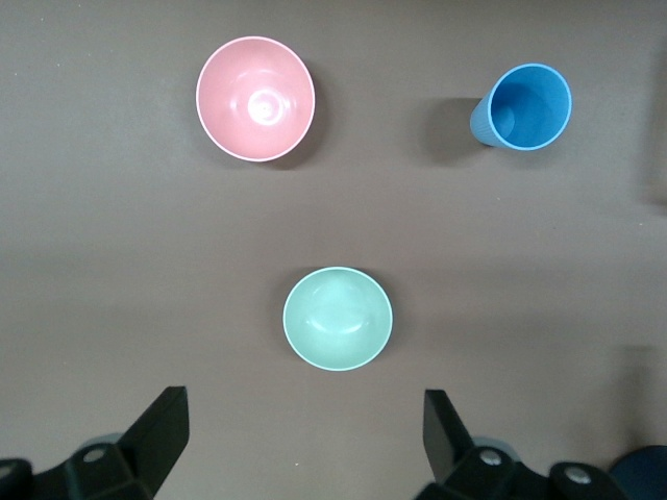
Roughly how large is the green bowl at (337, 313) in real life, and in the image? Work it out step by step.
Actual span ≈ 13.9 cm
Opposite edges: (283, 318), (392, 318)
Span in pixels = 392 - 283 = 109 px
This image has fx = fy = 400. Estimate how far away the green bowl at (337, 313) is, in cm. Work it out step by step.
Depth = focal length · actual span / span in pixels = 400 · 13.9 / 109 = 51.0 cm
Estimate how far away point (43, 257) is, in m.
0.550
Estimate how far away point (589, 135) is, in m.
0.502
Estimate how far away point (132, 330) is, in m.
0.566
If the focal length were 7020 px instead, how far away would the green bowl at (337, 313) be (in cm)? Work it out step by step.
Depth = focal length · actual span / span in pixels = 7020 · 13.9 / 109 = 895.2 cm
